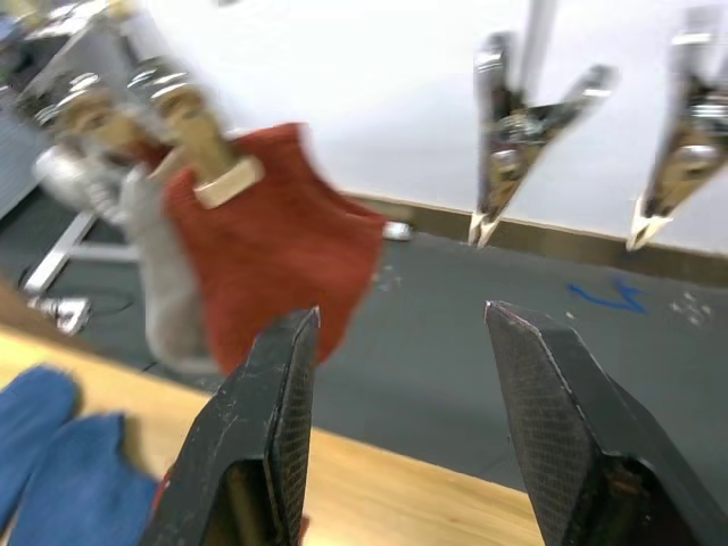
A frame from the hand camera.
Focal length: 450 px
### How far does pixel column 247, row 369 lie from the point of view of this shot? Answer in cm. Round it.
Looks like 7 cm.

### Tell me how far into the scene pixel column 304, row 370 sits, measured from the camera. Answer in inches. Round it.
Somewhere near 3 in.

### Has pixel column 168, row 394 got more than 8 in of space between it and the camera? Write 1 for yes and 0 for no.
1

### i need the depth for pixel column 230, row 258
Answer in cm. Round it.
Estimated at 20 cm.

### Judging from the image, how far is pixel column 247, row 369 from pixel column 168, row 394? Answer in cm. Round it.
About 27 cm.

